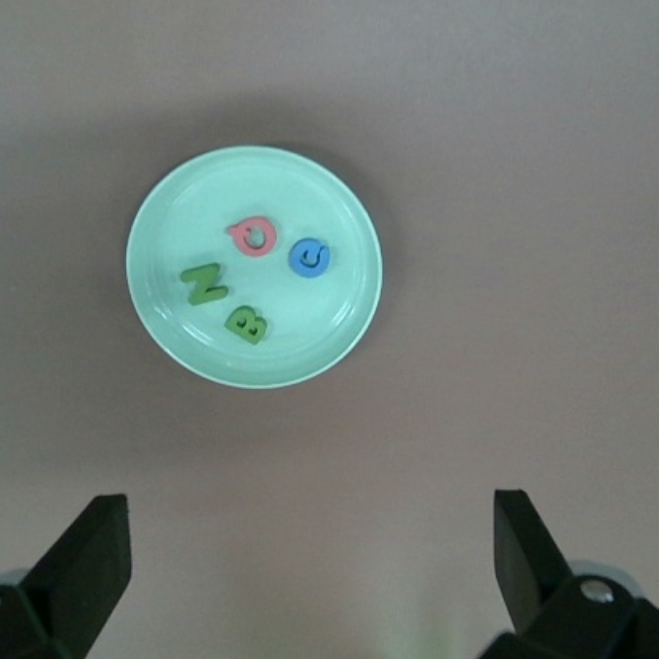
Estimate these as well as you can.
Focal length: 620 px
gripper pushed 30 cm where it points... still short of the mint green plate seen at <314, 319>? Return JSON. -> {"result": true}
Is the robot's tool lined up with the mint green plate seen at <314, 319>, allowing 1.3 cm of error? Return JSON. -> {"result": false}
